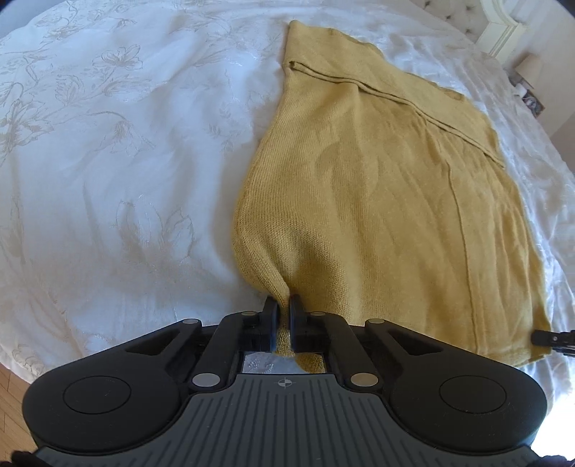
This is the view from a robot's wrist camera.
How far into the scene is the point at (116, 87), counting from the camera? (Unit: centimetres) 19.5 cm.
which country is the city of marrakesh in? morocco
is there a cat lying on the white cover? no, there's no cat
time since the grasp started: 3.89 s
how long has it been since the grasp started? it's been 3.89 s since the grasp started.
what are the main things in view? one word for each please cloth, cover, gripper
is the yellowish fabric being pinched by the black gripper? yes, it is
